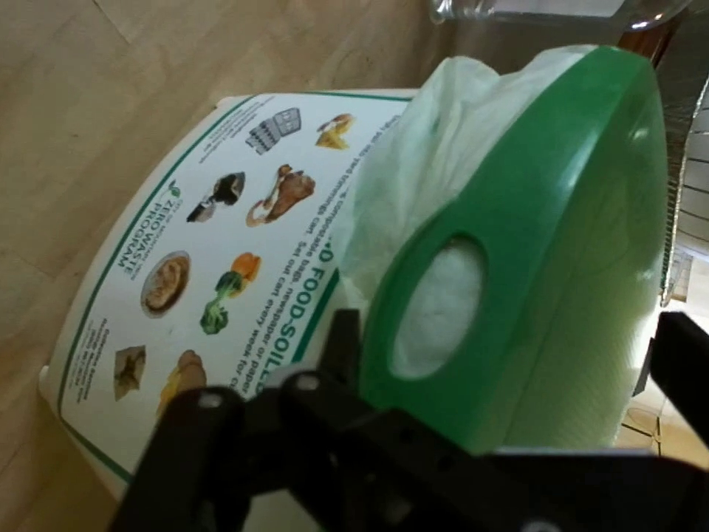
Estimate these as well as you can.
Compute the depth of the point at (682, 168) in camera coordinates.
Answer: Approximately 0.461 metres.
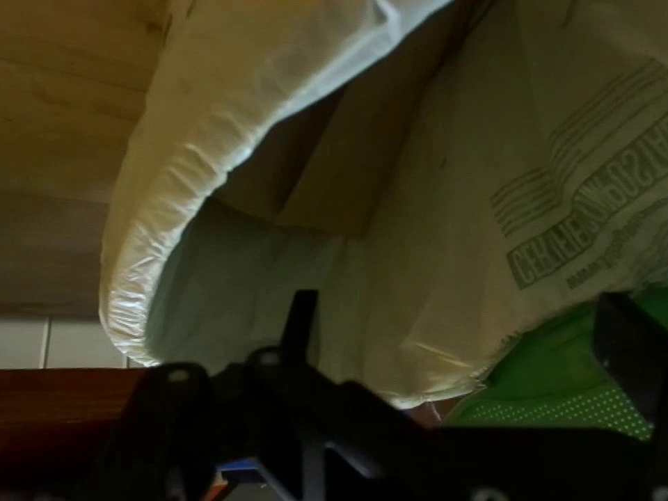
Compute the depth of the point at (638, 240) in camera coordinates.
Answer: Approximately 0.214 metres.
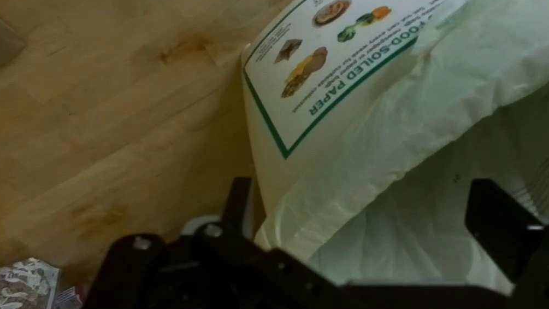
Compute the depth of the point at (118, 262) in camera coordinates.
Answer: Approximately 0.101 metres.
